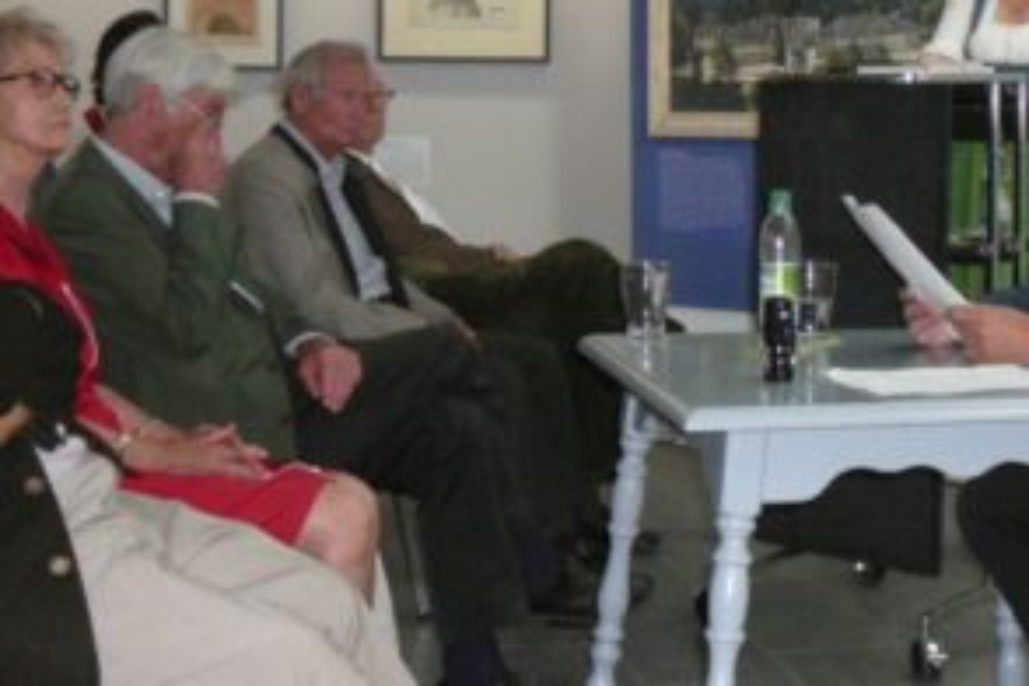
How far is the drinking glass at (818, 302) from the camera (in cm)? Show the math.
Edge pixels: (821, 258), (815, 336)
True size ≈ 12.5 cm
Size in pixels = √((821 − 815)² + (336 − 258)²) = 78 px
Focal length ≈ 1980 px
Distance from the camera = focal length × true size / size in pixels = 1980 × 12.5 / 78 = 317.3 cm
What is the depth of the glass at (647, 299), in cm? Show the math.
Edge pixels: (644, 259), (644, 339)
True size ≈ 12.8 cm
Size in pixels = 339 − 259 = 80 px
Distance from the camera = focal length × true size / size in pixels = 1980 × 12.8 / 80 = 316.8 cm
